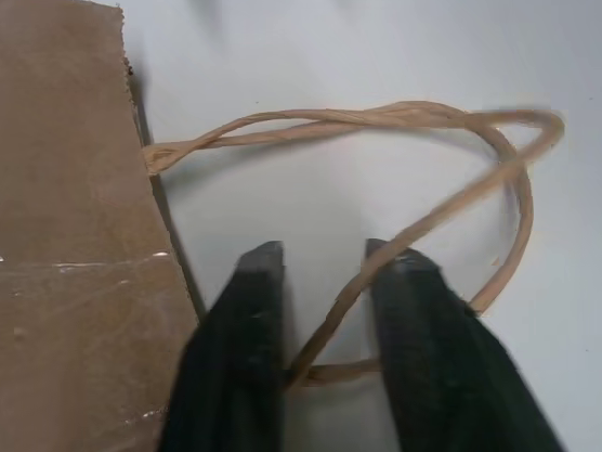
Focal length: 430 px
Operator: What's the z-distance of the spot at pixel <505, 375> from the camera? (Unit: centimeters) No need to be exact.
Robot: 6 centimeters
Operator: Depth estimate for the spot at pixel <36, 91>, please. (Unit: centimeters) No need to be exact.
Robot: 11 centimeters
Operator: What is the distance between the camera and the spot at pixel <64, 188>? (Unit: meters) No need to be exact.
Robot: 0.10 meters
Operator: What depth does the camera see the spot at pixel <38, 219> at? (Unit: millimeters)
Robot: 99 millimeters
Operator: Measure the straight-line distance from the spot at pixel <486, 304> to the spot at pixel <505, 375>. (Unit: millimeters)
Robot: 34 millimeters
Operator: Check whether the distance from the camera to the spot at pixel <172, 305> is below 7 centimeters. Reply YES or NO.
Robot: NO
